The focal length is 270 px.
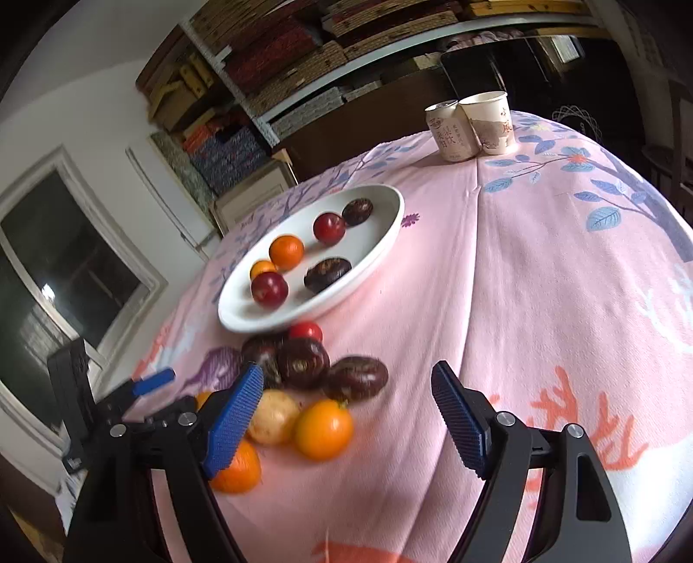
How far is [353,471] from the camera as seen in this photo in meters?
0.130

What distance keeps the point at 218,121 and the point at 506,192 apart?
5.875 feet

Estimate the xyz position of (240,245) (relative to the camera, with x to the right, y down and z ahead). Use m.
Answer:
(-0.256, -0.119, 0.592)

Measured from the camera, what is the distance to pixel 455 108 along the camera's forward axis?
283mm

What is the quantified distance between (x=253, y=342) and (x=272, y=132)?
52.33 inches

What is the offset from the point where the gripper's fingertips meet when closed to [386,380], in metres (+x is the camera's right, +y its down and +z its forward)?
(0.023, 0.016, 0.029)

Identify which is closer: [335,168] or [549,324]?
[549,324]

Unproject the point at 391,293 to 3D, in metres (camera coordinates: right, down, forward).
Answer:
(0.036, -0.002, 0.224)

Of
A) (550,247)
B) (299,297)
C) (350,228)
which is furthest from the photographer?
(350,228)

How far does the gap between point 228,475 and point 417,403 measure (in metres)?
0.134

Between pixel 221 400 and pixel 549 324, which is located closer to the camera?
pixel 221 400

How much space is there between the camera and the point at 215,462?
0.198 ft

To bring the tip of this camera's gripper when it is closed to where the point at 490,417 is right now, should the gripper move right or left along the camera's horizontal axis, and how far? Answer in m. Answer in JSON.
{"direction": "right", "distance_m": 0.045}

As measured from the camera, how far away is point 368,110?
0.967 meters

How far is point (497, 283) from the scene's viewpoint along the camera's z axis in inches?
6.66

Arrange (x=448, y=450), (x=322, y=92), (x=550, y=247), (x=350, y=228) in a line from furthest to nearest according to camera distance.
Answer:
(x=322, y=92) → (x=350, y=228) → (x=550, y=247) → (x=448, y=450)

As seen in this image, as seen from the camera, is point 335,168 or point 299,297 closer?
point 299,297

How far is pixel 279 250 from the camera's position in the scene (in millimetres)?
314

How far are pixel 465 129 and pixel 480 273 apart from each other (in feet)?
0.845

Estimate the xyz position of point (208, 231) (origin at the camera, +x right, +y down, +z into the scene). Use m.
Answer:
(-0.897, -0.408, 1.507)

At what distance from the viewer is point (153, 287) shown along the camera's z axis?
4.069ft

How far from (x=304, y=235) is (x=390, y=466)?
0.334 meters

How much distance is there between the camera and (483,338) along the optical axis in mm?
149

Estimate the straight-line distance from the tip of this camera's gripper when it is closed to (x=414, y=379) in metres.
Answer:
0.051

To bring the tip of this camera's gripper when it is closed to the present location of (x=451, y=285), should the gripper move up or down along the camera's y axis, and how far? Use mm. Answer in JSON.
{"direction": "up", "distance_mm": 44}

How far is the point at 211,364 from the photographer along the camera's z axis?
11.63 inches

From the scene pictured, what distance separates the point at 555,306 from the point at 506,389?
0.063 m
